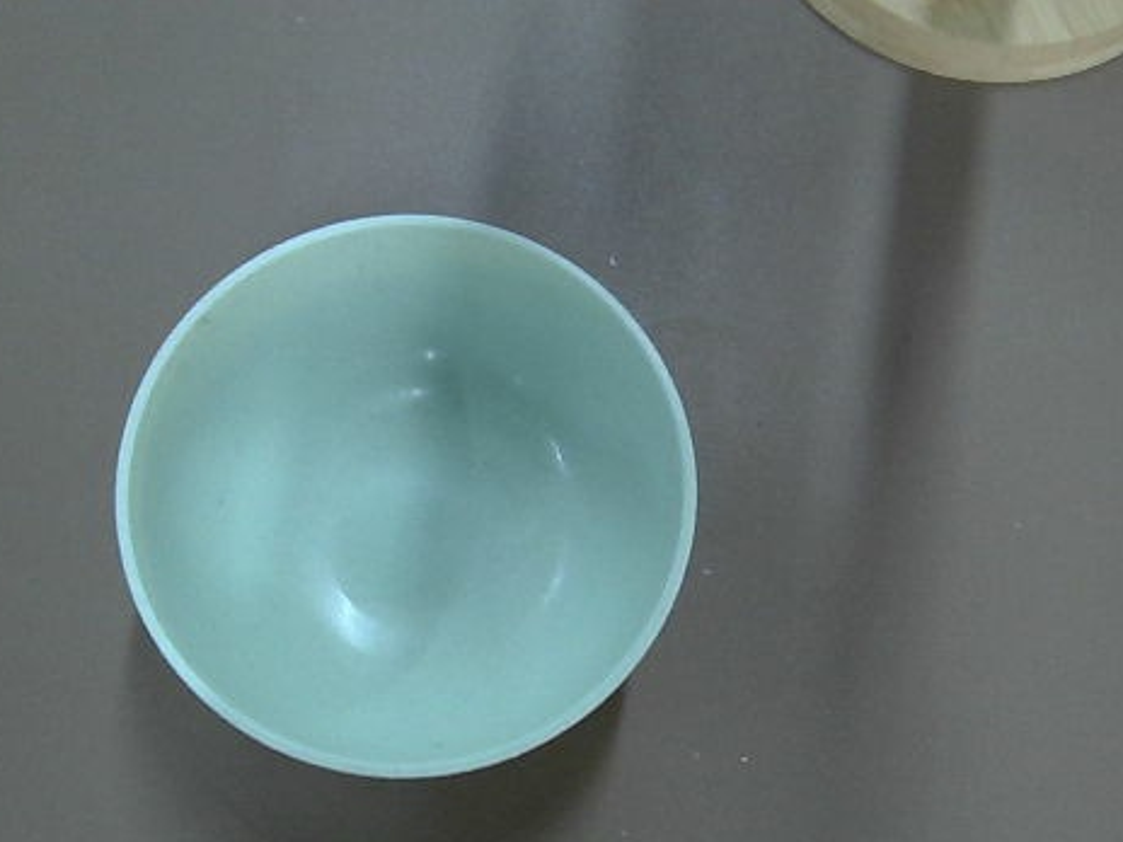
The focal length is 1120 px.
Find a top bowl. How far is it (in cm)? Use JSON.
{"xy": [405, 456], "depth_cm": 31.4}
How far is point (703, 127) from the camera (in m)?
0.340
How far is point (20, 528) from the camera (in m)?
0.314
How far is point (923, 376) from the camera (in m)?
0.327
